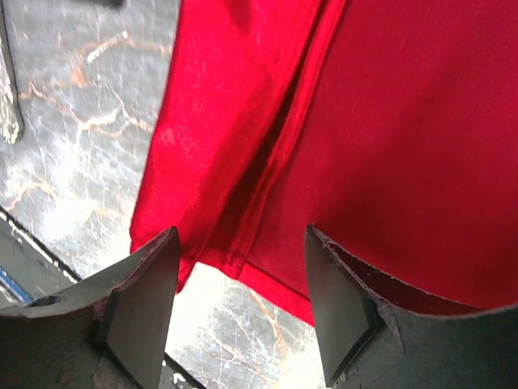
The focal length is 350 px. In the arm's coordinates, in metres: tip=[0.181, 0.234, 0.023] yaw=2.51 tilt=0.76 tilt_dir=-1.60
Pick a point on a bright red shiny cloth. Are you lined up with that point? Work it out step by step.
Bright red shiny cloth: at (376, 119)
Spot straight below the gripper: (257, 223)
Gap right in the picture ≈ 0.048 m
Gap up in the picture ≈ 0.048 m
Picture right, in the arm's axes = (cos(yaw), sin(yaw)) = (cos(2.51), sin(2.51)) = (-0.807, 0.590)
Picture up, in the arm's axes = (-sin(yaw), cos(yaw)) = (-0.590, -0.807)
Move = gap right × picture right + gap up × picture up = 0.048 × (-0.807, 0.590) + 0.048 × (-0.590, -0.807) = (-0.067, -0.010) m
Target = tip + move = (0.181, 0.234) + (-0.067, -0.010) = (0.114, 0.224) m
Length of the move = √((-0.067)² + (-0.010)²) = 0.068 m
Lined up (within 0.02 m)? 0.068 ≥ 0.02, so no
